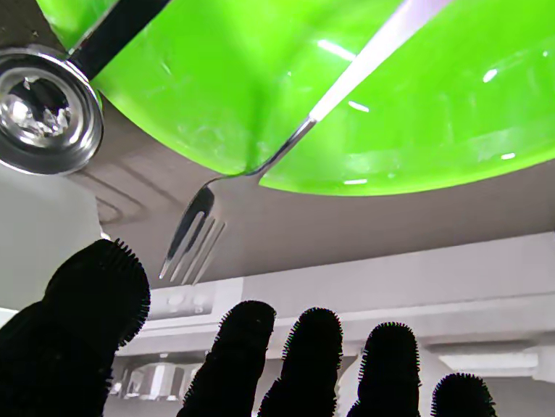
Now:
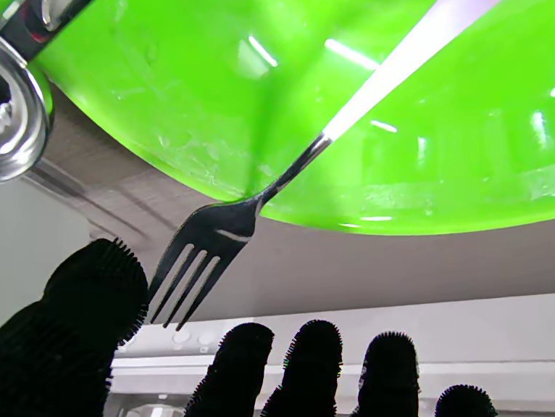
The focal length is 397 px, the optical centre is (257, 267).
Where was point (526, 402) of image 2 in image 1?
[489, 334]
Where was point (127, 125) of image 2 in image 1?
[152, 117]
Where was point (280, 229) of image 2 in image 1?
[274, 195]
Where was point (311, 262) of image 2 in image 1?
[297, 222]
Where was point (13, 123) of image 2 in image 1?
[70, 125]
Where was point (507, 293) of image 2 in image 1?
[472, 240]
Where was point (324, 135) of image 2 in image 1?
[310, 117]
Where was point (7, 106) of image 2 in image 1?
[64, 112]
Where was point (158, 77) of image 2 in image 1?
[174, 76]
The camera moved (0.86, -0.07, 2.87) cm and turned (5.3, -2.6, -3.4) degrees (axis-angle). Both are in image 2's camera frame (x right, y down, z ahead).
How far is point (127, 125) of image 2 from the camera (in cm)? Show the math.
In image 1: (152, 117)
Lens distortion: small
With the camera's turn undone = (152, 117) rotated by (-5.3, 2.6, 3.4) degrees = (182, 154)
Parallax in x = 182 − 127 = 55 px
Pixels from centre = 182 − 257 = -75 px
Depth = (focal length × move right − pixels from centre × move ahead) ÷ parallax = (397 × 0.86 − (-75) × 2.87) ÷ 55 = (341.42 − (-215.25)) ÷ 55 = 556.67 ÷ 55 = 10.1 cm
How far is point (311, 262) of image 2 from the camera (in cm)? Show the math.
In image 1: (297, 222)
Lens distortion: small
With the camera's turn undone = (297, 222) rotated by (-5.3, 2.6, 3.4) degrees = (317, 262)
Parallax in x = 317 − 311 = 6 px, too small to triangulate
Depth ≈ 30.6 cm
